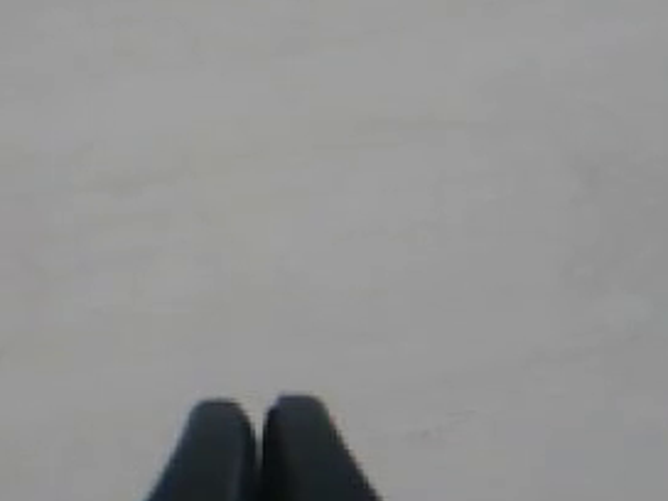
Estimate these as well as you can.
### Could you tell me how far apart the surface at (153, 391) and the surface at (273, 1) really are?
9.9 inches.

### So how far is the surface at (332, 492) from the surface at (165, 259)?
13.0 inches.

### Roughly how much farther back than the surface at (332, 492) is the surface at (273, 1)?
18.3 inches.

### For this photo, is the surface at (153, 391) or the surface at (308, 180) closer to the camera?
The surface at (153, 391).

